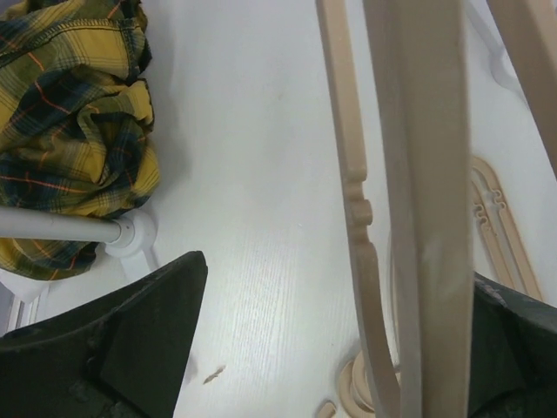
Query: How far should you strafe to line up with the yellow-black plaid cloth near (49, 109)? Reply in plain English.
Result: Close to 241 mm to the left.
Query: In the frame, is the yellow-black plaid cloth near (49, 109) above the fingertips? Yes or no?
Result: Yes.
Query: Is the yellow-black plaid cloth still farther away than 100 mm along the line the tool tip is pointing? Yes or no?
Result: yes
